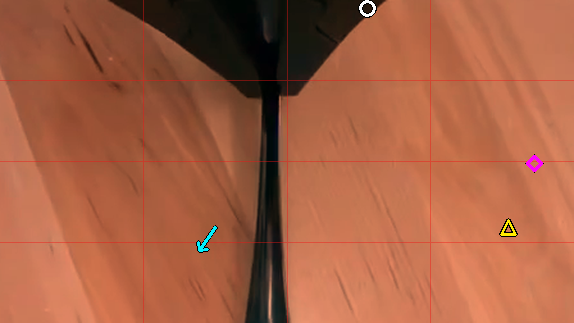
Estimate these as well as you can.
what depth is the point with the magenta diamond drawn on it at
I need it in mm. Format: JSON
{"value_mm": 106}

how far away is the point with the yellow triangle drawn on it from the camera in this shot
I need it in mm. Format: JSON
{"value_mm": 104}

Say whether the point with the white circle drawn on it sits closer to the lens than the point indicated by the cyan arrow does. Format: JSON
{"value": true}

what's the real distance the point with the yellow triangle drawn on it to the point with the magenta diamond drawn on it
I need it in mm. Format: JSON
{"value_mm": 19}

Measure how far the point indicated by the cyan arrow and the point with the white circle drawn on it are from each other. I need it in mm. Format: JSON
{"value_mm": 70}

